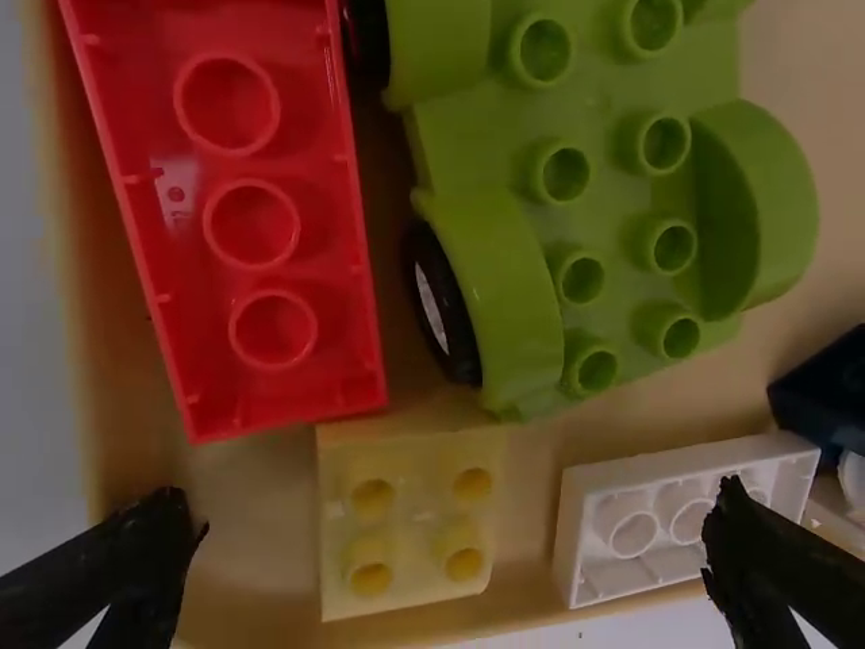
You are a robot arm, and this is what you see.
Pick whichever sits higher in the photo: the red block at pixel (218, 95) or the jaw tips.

The red block at pixel (218, 95)

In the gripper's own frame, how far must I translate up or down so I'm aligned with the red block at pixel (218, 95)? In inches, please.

2.8 in up

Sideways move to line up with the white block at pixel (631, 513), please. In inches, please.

1.7 in right

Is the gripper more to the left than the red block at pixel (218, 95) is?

Nope

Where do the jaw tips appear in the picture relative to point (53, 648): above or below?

Above

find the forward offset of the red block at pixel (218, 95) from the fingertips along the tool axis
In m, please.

0.006 m

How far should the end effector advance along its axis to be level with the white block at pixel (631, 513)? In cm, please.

2.0 cm

